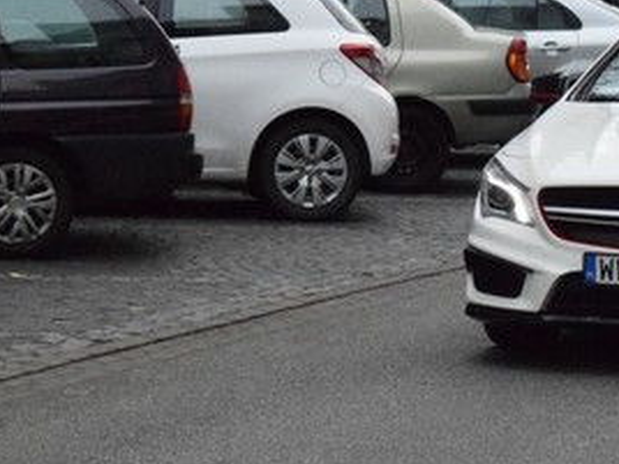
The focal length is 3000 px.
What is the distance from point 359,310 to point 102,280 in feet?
5.91

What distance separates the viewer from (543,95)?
15.1 meters

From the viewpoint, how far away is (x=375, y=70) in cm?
1861

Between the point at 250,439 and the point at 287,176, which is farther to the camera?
the point at 287,176

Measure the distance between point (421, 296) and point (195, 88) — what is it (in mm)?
3988

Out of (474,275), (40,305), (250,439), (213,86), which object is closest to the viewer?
(250,439)

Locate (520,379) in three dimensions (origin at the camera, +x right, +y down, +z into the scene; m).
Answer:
(0.81, 0.56, 11.42)

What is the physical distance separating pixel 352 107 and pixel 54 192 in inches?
116

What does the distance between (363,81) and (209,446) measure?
29.0 feet

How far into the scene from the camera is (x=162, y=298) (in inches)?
569

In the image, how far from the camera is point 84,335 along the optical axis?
42.7ft

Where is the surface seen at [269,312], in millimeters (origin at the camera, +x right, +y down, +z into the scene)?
(-186, 373, 13848)

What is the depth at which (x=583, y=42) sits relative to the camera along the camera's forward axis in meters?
22.8

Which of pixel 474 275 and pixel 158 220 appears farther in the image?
pixel 158 220

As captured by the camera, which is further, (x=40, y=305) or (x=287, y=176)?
(x=287, y=176)

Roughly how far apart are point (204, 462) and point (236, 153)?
355 inches

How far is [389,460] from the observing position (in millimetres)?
9464

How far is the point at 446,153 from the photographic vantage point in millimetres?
21255

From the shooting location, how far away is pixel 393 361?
12.0 meters

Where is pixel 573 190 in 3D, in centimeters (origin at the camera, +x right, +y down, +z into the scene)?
(102, -16, 1148)

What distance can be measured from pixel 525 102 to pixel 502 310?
963 centimetres

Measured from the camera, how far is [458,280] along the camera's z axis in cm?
1541

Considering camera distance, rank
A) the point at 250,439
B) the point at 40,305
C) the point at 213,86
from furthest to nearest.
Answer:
the point at 213,86
the point at 40,305
the point at 250,439
